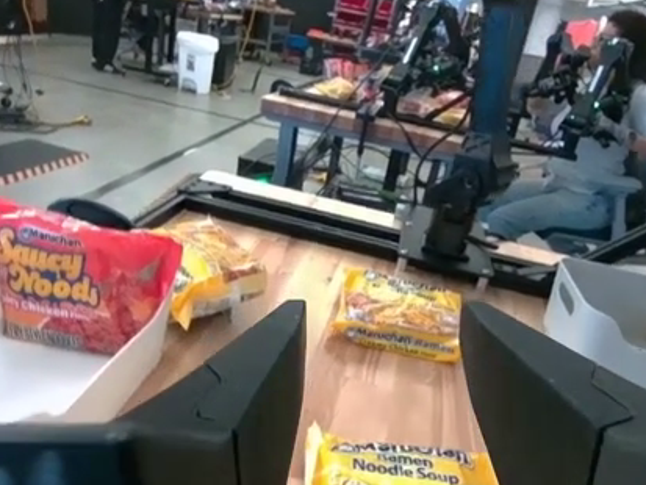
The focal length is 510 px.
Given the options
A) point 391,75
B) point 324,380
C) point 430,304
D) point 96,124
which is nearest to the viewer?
point 324,380

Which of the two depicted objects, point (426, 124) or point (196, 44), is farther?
point (196, 44)

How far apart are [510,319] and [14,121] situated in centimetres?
453.0

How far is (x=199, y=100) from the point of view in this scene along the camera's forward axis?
17.910ft

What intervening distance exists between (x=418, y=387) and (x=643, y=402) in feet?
1.335

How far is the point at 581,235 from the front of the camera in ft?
5.787

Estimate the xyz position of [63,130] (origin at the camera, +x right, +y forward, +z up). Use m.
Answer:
(-1.954, 3.877, 0.844)

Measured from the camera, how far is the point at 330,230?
0.701 meters

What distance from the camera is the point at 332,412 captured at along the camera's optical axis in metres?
0.406

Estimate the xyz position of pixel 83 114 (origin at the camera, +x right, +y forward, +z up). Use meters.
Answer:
(-1.994, 4.287, 1.065)

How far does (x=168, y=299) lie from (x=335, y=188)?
260.1cm

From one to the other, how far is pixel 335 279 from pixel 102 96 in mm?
5109

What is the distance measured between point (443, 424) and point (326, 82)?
72.71 inches

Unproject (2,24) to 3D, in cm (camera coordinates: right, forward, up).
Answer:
(-288.2, 462.3, 196.6)

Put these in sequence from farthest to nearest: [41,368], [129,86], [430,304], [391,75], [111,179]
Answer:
1. [129,86]
2. [111,179]
3. [391,75]
4. [430,304]
5. [41,368]

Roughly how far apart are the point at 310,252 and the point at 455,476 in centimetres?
38.4

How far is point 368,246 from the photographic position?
0.689 m

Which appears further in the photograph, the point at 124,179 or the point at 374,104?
the point at 124,179

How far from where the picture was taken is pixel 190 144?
4.098 meters

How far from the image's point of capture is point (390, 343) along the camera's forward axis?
0.493 meters

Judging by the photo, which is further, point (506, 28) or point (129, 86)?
point (129, 86)

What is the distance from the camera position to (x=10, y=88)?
171.04 inches

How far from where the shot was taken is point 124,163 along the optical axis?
3.438m
